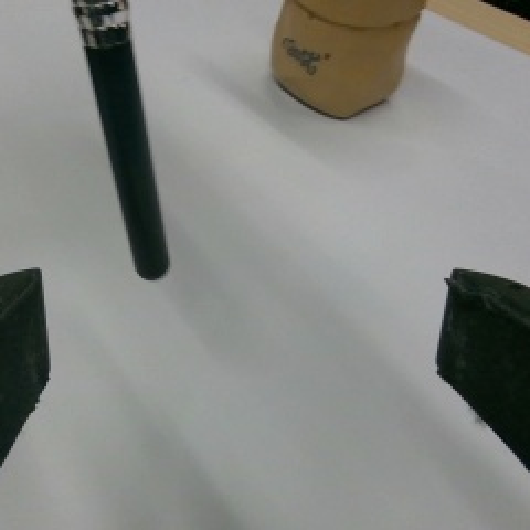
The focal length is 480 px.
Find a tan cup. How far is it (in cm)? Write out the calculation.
Position in the image: (341, 38)
Endpoints: (272, 59), (403, 59)
Apparent size = 403 - 272 = 131 px
True size ≈ 7.7 cm
Distance = focal length * true size / apparent size = 480 * 7.7 / 131 = 28.2 cm
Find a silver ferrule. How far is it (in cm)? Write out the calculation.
Position in the image: (104, 27)
Endpoints: (80, 24), (129, 24)
Apparent size = 129 - 80 = 49 px
True size ≈ 1.1 cm
Distance = focal length * true size / apparent size = 480 * 1.1 / 49 = 10.8 cm
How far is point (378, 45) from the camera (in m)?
0.262
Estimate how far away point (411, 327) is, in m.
0.202
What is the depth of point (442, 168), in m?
0.268
